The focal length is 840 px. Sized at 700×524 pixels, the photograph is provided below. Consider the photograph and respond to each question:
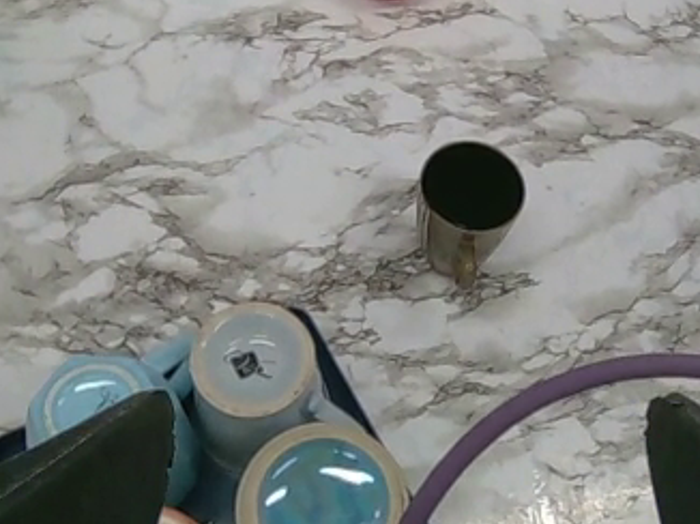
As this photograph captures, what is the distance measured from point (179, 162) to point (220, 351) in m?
0.206

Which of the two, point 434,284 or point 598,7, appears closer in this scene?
point 434,284

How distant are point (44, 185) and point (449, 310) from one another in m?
0.294

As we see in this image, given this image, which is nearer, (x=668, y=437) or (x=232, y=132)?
(x=668, y=437)

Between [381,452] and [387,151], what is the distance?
284mm

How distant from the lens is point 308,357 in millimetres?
461

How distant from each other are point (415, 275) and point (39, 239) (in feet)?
0.836

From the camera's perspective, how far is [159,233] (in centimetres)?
59.8

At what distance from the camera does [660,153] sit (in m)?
0.656

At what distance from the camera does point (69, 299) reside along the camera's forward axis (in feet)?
1.873

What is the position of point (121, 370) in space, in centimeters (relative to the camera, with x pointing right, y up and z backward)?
(-11.4, -5.5, -43.4)

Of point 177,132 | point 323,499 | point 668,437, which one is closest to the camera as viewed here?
point 668,437

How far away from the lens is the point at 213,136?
637mm

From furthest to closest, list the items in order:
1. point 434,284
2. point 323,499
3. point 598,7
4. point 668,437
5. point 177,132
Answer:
point 598,7, point 177,132, point 434,284, point 323,499, point 668,437

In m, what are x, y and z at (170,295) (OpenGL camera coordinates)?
(-0.118, -0.023, -0.577)

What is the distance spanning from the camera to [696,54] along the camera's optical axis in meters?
0.707

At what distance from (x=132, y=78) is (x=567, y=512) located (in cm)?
44.3

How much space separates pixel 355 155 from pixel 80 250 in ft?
0.669

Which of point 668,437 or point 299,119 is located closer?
point 668,437

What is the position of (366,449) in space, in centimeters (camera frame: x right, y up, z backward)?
(0.8, -9.4, -41.9)

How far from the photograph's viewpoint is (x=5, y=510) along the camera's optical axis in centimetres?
9.7

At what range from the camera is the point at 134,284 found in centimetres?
57.8

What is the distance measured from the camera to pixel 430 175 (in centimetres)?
53.8
